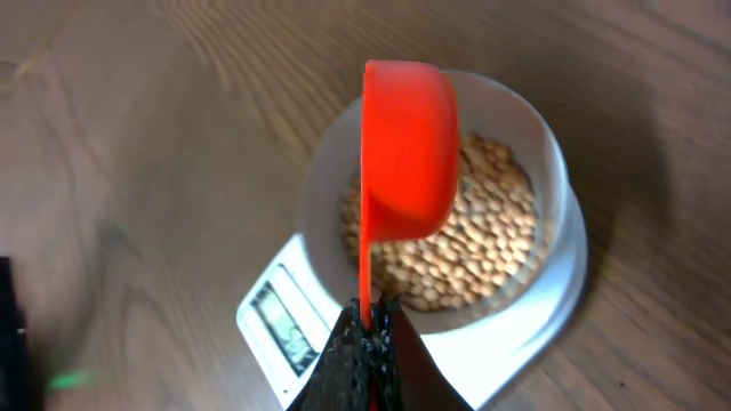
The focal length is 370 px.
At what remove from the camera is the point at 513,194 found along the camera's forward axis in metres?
0.177

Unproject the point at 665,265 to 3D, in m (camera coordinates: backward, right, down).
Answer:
(-0.181, 0.149, 0.031)

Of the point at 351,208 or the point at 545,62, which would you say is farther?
the point at 545,62

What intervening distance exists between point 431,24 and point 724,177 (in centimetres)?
20.7

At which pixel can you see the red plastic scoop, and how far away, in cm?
(408, 148), 10.7 cm

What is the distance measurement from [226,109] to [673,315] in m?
0.378

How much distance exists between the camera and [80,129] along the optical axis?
0.512 metres

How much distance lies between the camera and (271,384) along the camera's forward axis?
0.245m

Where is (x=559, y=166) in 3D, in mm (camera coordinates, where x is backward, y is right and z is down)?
(-135, 72, -14)

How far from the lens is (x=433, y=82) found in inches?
4.58

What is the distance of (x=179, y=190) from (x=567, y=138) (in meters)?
0.342

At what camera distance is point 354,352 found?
0.073m

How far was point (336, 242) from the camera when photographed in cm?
19.6

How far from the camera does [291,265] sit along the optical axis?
255 mm

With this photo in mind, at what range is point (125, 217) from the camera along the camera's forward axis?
404mm

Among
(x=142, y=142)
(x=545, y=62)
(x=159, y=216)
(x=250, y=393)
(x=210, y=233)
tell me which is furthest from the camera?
(x=142, y=142)

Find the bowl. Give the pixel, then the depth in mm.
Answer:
[549, 136], 140 mm

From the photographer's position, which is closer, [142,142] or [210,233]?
[210,233]

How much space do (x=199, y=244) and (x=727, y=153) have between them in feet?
1.210
